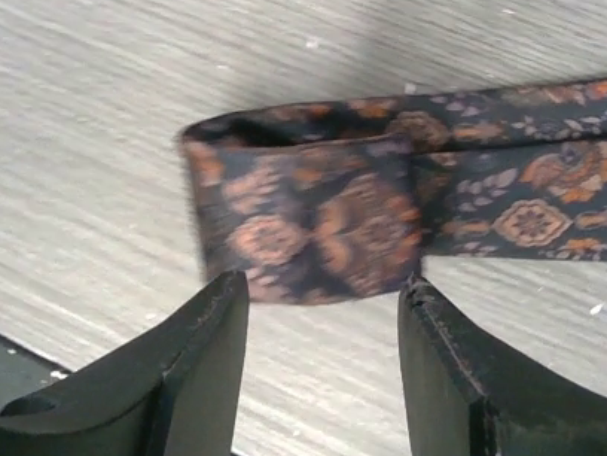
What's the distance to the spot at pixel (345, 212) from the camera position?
17.8 cm
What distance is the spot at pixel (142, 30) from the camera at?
22.3 cm
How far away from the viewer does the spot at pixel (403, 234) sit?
18.7 cm
